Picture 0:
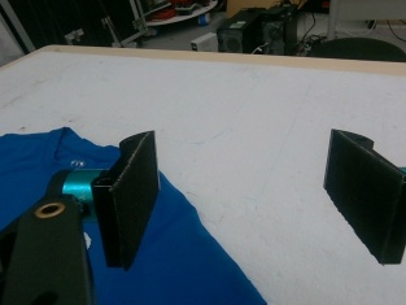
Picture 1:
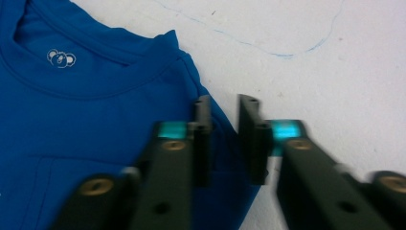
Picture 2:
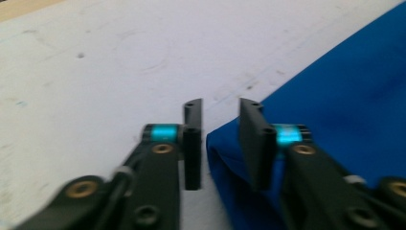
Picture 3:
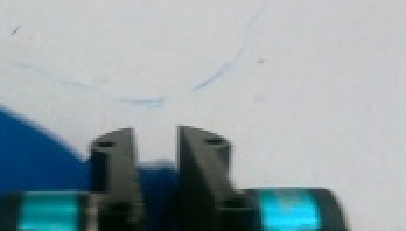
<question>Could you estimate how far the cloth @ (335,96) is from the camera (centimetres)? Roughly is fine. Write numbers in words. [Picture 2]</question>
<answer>fifteen centimetres</answer>
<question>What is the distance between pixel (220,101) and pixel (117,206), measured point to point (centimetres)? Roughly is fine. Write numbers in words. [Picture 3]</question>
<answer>nine centimetres</answer>
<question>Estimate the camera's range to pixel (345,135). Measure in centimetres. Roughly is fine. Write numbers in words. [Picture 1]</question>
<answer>eleven centimetres</answer>
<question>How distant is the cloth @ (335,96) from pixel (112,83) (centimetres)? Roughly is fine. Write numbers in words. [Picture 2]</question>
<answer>seventeen centimetres</answer>
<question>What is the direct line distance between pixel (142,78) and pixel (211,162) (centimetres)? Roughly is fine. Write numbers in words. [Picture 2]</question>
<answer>nine centimetres</answer>
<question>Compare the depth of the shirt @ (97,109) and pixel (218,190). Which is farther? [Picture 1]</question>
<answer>the shirt @ (97,109)</answer>
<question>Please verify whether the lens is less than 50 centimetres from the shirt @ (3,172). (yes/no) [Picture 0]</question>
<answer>yes</answer>
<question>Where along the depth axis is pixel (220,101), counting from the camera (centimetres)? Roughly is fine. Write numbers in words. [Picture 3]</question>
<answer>seventeen centimetres</answer>
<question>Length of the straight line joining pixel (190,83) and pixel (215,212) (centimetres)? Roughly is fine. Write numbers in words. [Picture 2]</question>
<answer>ten centimetres</answer>
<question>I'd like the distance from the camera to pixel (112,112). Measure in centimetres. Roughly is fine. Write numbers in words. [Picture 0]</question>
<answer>forty-one centimetres</answer>
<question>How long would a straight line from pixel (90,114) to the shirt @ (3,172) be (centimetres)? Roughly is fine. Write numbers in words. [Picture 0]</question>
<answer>thirteen centimetres</answer>
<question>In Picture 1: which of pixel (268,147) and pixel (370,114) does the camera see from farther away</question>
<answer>pixel (370,114)</answer>
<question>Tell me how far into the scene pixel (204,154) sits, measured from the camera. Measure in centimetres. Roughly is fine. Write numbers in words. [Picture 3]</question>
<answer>ten centimetres</answer>
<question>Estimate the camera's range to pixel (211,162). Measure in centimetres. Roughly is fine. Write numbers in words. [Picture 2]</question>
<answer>twelve centimetres</answer>
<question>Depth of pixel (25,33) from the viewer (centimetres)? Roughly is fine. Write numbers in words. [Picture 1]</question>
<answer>fourteen centimetres</answer>
